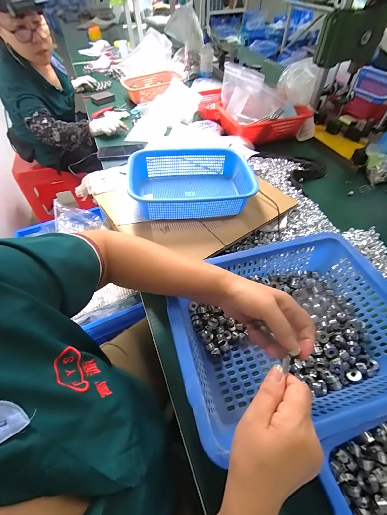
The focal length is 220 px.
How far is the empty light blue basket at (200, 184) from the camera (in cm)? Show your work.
Edges: (127, 184), (258, 184)
Real size ≈ 31.5 cm
Size in the image = 258 - 127 = 131 px
Depth = focal length · real size / size in the image = 220 · 31.5 / 131 = 52.9 cm
